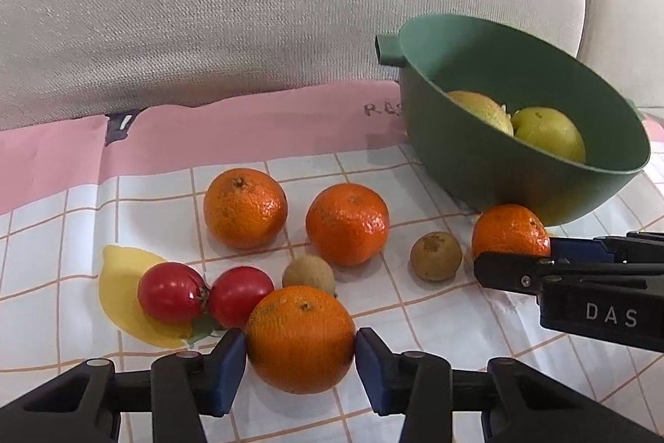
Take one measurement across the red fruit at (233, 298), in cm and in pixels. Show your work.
Actual size ≈ 3.1 cm
Endpoints: (216, 320), (258, 269)
Size in the image = √((258 - 216)² + (320 - 269)²) = 66 px
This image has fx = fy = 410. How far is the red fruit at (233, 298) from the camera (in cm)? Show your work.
Depth = focal length · actual size / size in the image = 410 · 3.1 / 66 = 19.3 cm
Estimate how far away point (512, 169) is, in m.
0.198
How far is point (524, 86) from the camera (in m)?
0.317
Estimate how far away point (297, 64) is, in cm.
34.9
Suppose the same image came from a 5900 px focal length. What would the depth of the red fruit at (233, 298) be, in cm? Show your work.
Depth = focal length · actual size / size in the image = 5900 · 3.1 / 66 = 277.1 cm
